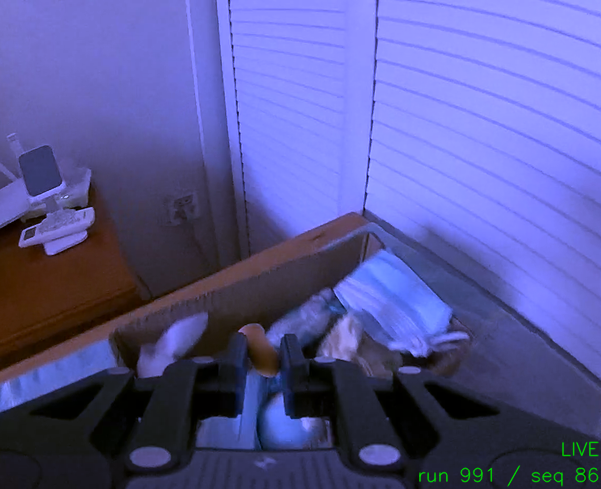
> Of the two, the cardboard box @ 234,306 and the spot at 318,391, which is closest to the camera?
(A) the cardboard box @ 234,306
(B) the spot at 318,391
(B)
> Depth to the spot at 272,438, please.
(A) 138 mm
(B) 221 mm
(B)
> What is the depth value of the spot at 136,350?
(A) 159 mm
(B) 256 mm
(B)
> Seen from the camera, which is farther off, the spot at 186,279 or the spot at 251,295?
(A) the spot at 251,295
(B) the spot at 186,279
(B)
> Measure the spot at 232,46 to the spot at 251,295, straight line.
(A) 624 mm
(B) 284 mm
(A)
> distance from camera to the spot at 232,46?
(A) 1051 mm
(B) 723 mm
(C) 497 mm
(B)
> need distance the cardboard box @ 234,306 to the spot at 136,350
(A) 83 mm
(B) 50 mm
(A)
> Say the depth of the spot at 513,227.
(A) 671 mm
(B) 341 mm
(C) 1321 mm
(B)
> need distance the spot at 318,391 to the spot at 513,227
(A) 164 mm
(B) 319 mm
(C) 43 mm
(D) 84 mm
(B)
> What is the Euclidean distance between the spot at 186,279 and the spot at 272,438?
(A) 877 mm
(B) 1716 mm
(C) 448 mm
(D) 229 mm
(A)
